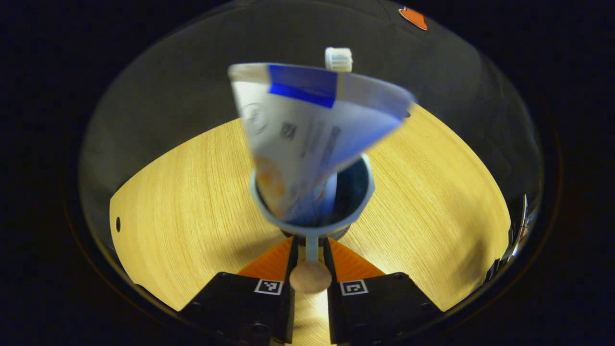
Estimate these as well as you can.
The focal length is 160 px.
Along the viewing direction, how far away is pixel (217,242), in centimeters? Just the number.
22.2
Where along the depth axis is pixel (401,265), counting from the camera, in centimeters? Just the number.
19.2
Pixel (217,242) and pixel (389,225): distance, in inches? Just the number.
12.4
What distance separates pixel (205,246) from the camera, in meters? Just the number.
0.214
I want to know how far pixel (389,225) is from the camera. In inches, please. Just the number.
9.3
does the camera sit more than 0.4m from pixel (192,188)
no
